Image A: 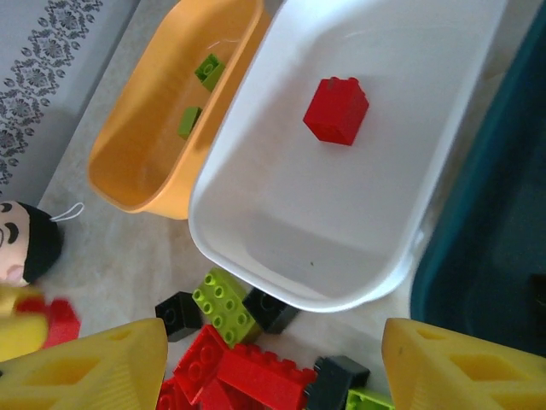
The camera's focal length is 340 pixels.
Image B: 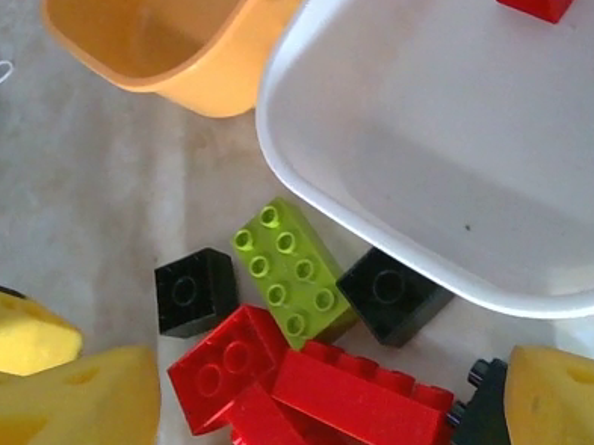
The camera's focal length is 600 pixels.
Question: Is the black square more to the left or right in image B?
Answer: right

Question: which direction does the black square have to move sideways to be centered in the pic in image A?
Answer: right

